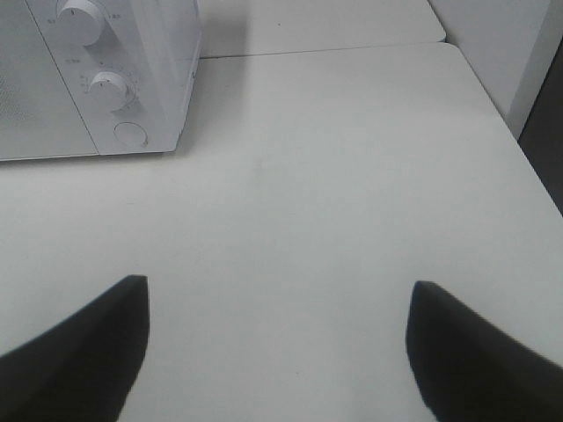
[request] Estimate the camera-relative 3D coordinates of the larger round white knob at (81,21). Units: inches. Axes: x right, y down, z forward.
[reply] (-7.0, -6.1, 15.5)
